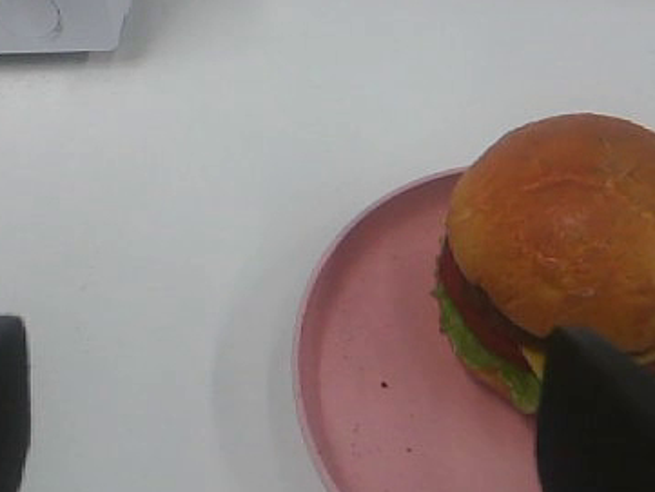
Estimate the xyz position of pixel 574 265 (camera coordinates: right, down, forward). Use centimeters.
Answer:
(8.8, 0.7, 33.3)

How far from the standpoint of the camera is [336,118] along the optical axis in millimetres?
489

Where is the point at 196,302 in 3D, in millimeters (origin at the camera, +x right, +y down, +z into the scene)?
(-60, 25, 416)

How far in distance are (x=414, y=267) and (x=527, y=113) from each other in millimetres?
126

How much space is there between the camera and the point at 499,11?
21.53 inches

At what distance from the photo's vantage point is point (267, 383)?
15.46 inches

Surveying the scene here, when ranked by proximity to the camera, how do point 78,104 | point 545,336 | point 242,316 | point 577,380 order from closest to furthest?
1. point 577,380
2. point 545,336
3. point 242,316
4. point 78,104

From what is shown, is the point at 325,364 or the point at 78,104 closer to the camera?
the point at 325,364

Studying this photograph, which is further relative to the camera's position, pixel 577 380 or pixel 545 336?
pixel 545 336

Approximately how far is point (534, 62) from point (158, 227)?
236mm

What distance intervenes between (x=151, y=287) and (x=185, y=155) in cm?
8.4

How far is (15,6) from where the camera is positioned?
0.467 m

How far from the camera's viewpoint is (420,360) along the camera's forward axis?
0.397 metres

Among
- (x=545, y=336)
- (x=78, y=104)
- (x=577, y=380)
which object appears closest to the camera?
(x=577, y=380)

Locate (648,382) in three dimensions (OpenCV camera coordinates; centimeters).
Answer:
(3.6, 1.5, 10.7)

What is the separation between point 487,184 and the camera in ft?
1.194

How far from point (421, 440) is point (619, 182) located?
130 mm

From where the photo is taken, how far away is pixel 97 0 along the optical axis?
1.537ft

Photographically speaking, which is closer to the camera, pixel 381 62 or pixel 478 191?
pixel 478 191

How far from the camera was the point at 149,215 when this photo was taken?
0.447 metres

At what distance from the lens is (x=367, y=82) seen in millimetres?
508

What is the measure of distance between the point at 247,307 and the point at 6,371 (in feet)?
1.012

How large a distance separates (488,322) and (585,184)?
0.072m
